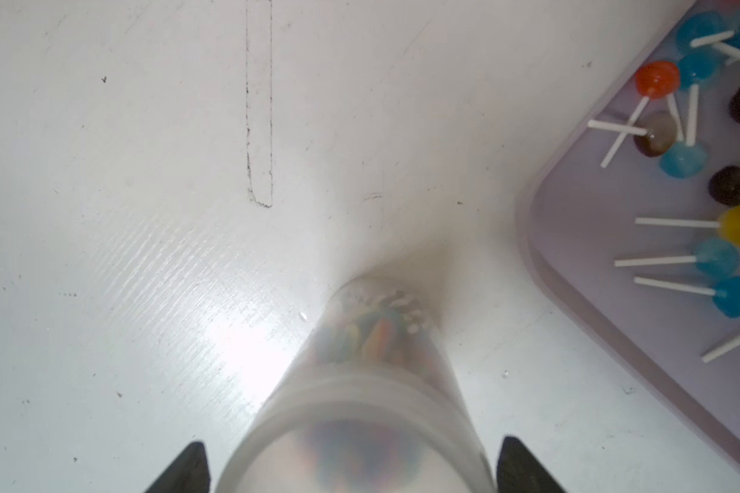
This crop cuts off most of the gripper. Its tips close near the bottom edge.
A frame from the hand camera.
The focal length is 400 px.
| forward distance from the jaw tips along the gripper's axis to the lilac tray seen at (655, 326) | 7.3 centimetres. |
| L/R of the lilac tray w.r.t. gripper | Right. |
